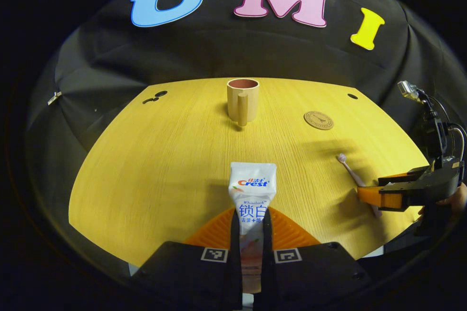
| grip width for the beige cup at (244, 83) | 71 millimetres |
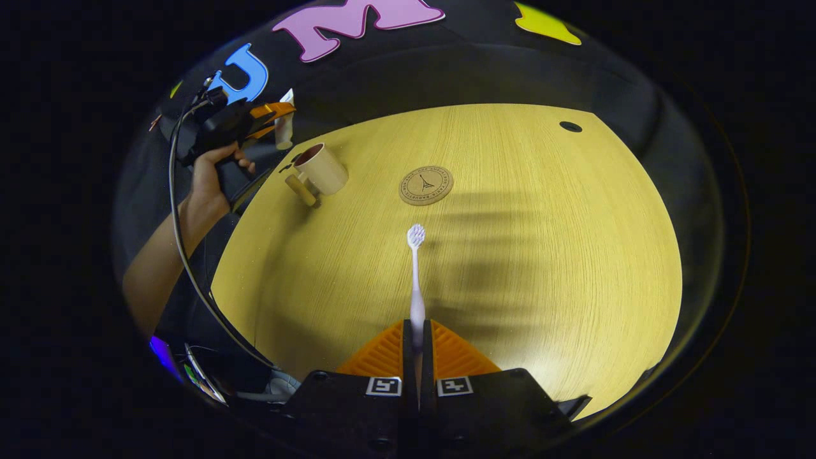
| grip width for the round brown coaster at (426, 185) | 90 millimetres |
